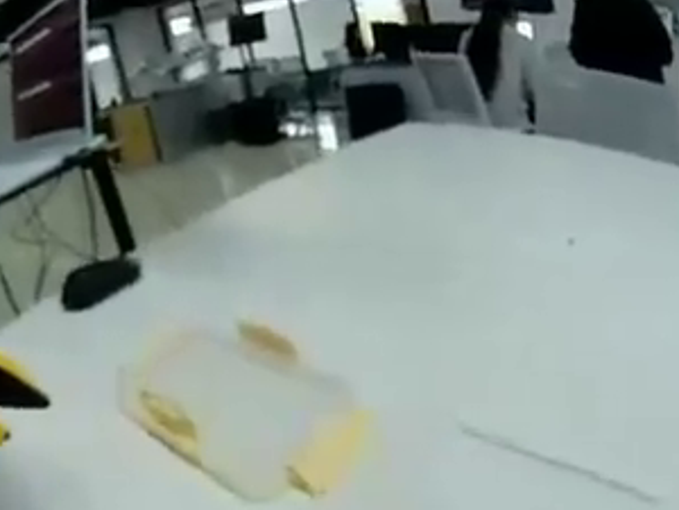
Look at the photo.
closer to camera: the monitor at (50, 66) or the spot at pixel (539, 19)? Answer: the monitor at (50, 66)
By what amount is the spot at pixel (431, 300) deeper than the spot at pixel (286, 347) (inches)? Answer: about 3.4 in
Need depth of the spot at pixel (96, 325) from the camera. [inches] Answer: about 17.0 in
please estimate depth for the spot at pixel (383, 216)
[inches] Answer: about 24.4 in
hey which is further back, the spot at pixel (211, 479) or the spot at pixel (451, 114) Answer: the spot at pixel (451, 114)
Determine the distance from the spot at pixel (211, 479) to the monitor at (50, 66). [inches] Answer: about 26.1 in
